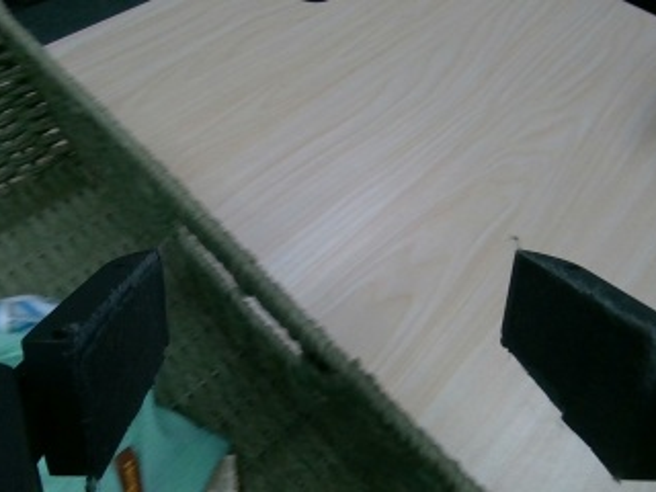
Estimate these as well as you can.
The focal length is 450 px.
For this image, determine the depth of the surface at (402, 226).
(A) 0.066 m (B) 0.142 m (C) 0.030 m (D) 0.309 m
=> D
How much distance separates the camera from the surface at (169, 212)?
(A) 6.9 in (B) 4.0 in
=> A
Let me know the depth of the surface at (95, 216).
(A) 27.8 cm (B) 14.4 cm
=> A
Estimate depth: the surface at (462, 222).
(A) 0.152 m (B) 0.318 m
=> B
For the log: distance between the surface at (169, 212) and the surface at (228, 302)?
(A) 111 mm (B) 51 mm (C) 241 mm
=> B
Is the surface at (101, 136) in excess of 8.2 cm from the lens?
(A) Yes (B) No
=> A
